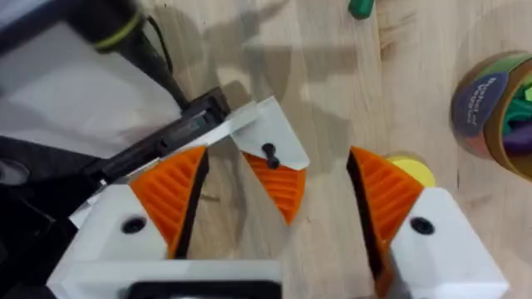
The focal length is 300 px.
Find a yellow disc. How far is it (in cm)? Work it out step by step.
Pixel: (407, 163)
Endpoints: (397, 156), (435, 183)
Span in pixels = √((435 − 397)² + (183 − 156)²) = 47 px
Real span ≈ 6.2 cm
Depth = focal length × real span ÷ span in pixels = 300 × 6.2 ÷ 47 = 39.6 cm
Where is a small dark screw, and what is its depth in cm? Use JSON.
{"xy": [421, 225], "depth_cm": 11.7}
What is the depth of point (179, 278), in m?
0.089
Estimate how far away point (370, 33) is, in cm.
36.1
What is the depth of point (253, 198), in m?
0.417
